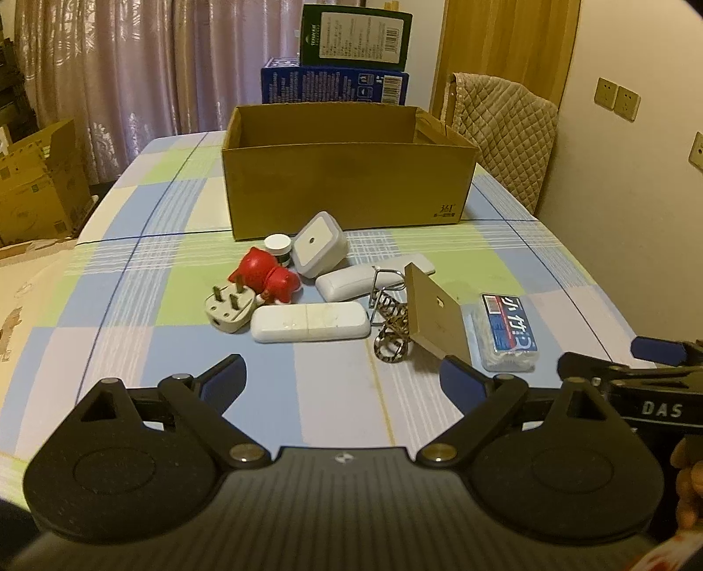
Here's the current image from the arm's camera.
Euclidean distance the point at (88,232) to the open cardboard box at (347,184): 421 mm
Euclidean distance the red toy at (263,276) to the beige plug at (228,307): 48 mm
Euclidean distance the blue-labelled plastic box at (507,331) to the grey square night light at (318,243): 217 mm
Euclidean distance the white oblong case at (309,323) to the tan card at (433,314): 113 mm
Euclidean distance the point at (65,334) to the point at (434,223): 517 mm
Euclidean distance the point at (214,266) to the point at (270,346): 142 mm
